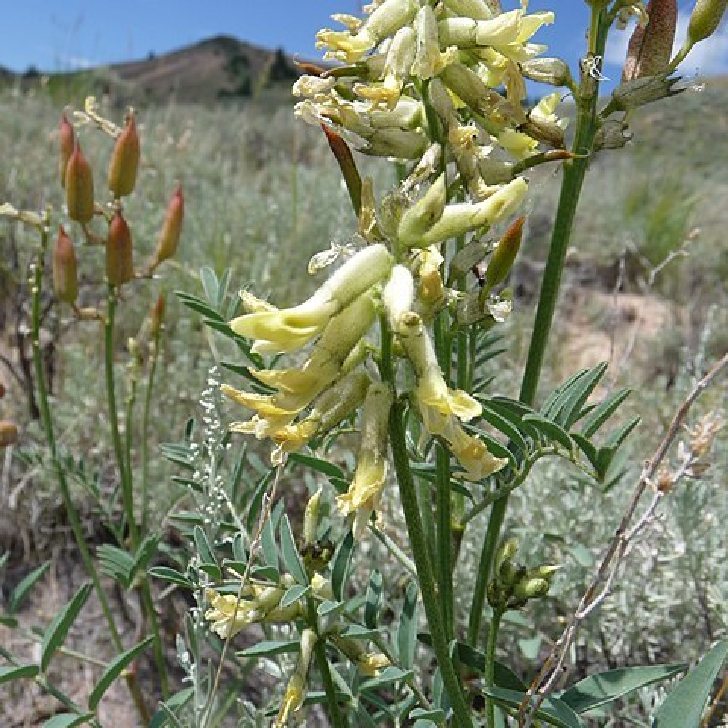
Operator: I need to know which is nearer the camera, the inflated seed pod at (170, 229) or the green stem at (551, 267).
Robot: green stem
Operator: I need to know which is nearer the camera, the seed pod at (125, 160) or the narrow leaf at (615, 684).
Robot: narrow leaf
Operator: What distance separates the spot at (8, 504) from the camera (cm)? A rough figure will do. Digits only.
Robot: 46
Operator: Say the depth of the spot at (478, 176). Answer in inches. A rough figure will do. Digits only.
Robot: 9
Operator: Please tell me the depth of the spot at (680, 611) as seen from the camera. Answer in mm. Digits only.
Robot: 380
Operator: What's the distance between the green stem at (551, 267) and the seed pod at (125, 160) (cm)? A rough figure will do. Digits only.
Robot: 14
